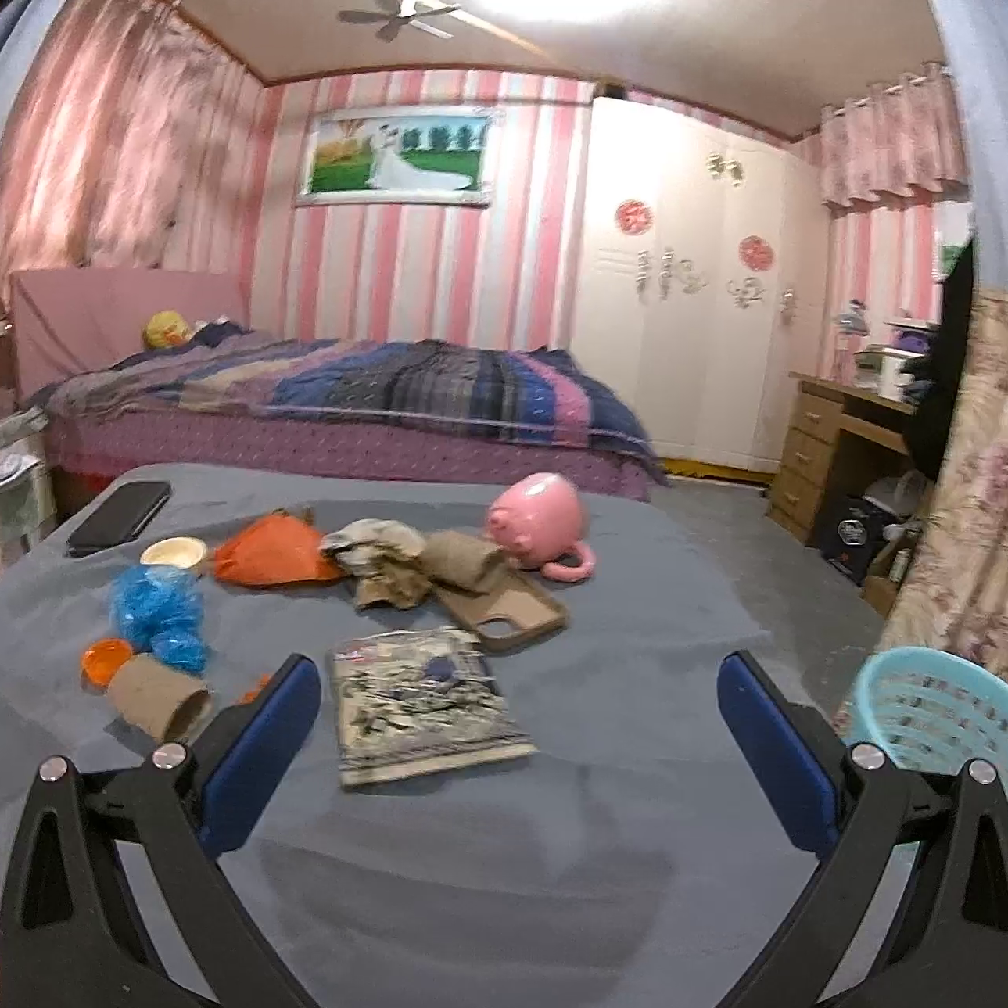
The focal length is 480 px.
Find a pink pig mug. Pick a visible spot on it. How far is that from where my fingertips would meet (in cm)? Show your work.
Where the fingertips would meet: pixel (520, 645), depth: about 12.9 cm
Pink pig mug: pixel (537, 521), depth: about 40.4 cm
Ahead = object depth - fingertip depth = 40.4 - 12.9 = 27.5 cm
Right of the fingertips: about 1.7 cm
Down from the fingertips: about -2.9 cm
Total distance = sqrt(ahead^2 + right^2 + down^2) = sqrt(27.5^2 + 1.7^2 + (-2.9)^2) = 27.7 cm
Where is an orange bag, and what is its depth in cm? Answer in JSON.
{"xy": [273, 551], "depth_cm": 34.9}
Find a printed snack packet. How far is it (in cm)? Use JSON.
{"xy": [421, 704], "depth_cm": 24.0}
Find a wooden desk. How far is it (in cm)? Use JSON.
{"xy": [842, 462], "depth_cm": 171.7}
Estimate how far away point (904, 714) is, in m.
0.326
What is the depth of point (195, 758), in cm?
6.3
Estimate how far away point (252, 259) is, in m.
2.633
